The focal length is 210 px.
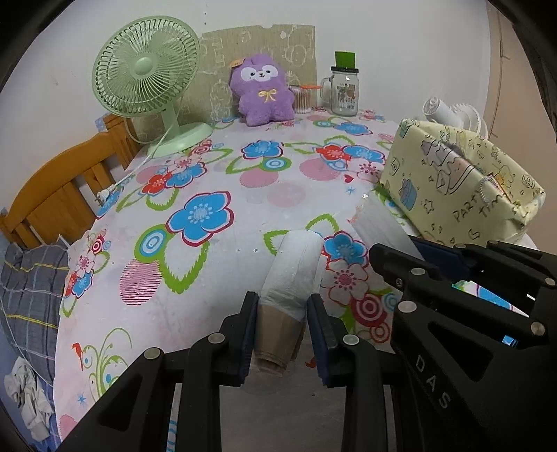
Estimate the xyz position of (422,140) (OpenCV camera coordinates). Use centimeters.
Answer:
(13.1, -9.5, 14.9)

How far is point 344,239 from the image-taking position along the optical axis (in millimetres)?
201

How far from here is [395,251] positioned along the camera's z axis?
0.346ft

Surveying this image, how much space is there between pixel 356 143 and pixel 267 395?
0.401m

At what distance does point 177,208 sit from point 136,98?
0.825 feet

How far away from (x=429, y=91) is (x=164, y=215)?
3.371 feet

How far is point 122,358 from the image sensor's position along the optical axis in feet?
0.423

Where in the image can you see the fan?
[146, 68]

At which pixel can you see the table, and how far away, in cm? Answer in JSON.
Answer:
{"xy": [216, 289], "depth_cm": 17.6}

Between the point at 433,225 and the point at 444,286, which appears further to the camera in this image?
the point at 433,225

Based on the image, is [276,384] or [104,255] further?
[104,255]

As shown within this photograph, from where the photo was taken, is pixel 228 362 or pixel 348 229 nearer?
pixel 228 362

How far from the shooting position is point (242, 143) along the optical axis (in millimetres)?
377

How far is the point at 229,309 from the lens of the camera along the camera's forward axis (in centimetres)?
16.2

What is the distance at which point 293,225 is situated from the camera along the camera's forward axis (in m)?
0.218

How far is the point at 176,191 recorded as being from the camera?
28.5cm

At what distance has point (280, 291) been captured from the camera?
11.2 cm

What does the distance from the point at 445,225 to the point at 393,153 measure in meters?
0.099

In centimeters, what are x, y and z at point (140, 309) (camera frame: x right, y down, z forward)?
(-13.1, 6.2, 16.2)
